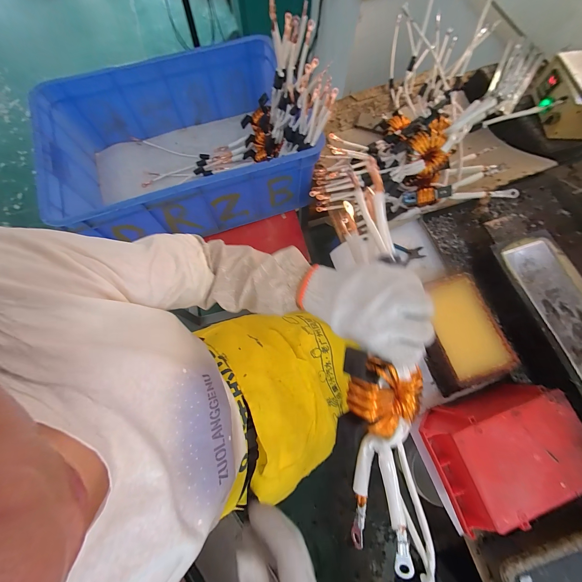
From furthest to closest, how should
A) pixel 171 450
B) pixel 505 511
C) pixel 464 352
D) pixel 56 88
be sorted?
pixel 56 88 > pixel 464 352 > pixel 505 511 > pixel 171 450

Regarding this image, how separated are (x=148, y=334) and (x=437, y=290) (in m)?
0.53

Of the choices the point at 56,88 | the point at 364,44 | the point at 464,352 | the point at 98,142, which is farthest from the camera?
the point at 364,44

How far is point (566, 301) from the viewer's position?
49.1 cm

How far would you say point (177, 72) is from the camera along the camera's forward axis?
66.4cm

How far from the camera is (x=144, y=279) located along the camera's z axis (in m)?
0.26

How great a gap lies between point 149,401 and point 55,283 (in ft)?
0.41

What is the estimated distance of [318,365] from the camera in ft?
1.77

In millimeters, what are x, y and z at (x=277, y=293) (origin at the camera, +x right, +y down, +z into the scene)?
(-16, 3, 303)

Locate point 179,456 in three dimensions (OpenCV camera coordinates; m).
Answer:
(-0.106, 0.158, 0.237)

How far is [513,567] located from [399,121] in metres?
0.95

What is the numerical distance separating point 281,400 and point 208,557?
0.90 meters

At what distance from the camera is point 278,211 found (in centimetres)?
72.3

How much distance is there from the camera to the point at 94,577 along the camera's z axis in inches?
6.17

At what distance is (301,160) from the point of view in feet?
1.83

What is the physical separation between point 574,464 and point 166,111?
3.963ft

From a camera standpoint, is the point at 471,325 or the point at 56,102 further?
the point at 56,102

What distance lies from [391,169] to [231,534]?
1366 millimetres

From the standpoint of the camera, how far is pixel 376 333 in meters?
0.24

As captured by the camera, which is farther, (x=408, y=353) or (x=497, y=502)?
(x=497, y=502)

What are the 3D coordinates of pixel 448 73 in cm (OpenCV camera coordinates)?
(43.3, -59.8, 68.3)

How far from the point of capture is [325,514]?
113.0cm

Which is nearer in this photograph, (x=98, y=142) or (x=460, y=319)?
(x=460, y=319)
